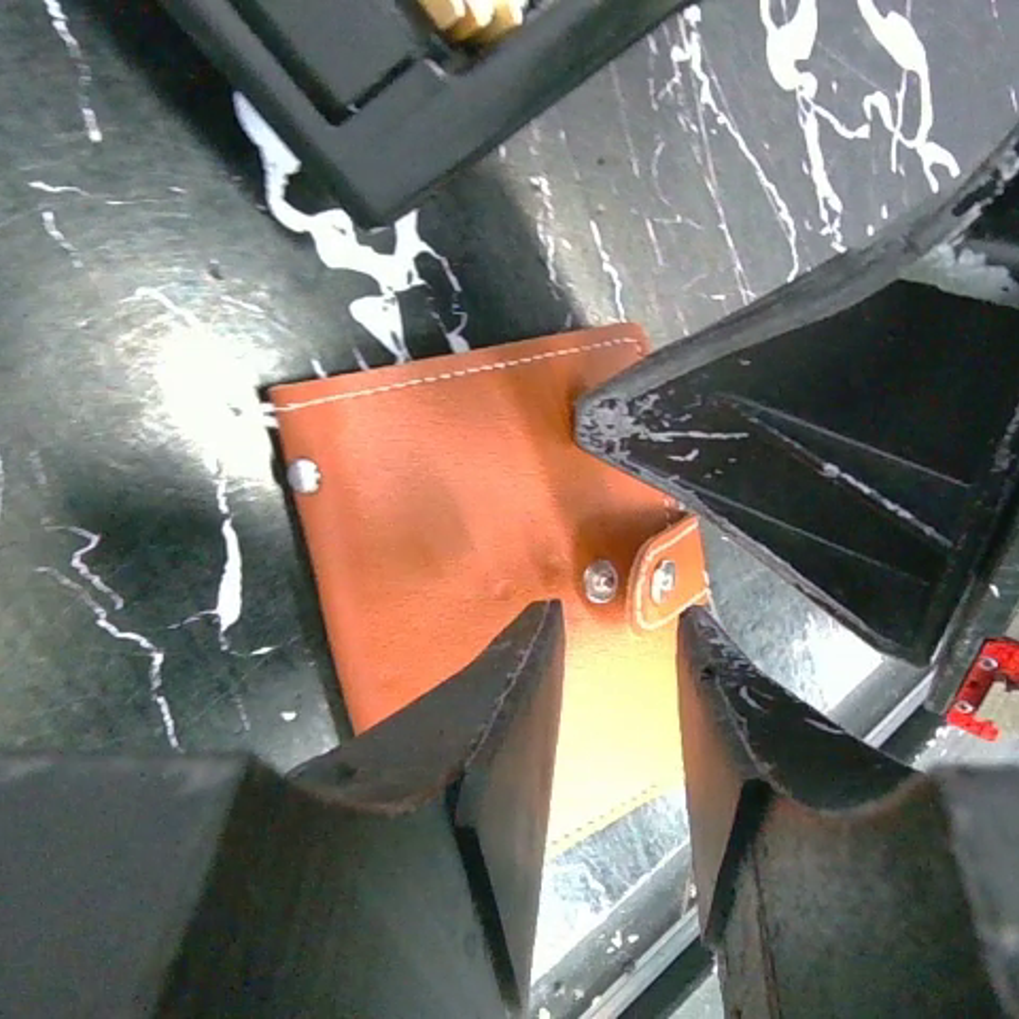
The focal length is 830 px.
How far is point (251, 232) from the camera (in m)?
0.142
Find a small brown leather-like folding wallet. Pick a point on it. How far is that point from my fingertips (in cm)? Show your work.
Where the fingertips would meet: pixel (616, 624), depth: about 14.9 cm
Small brown leather-like folding wallet: pixel (446, 493), depth: about 15.6 cm
Ahead = object depth - fingertip depth = 15.6 - 14.9 = 0.7 cm
Right of the fingertips: about -3.2 cm
Down from the fingertips: about -2.4 cm
Distance = sqrt(ahead^2 + right^2 + down^2) = sqrt(0.7^2 + (-3.2)^2 + (-2.4)^2) = 4.1 cm
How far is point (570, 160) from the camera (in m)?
0.177
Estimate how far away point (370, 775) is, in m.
0.074
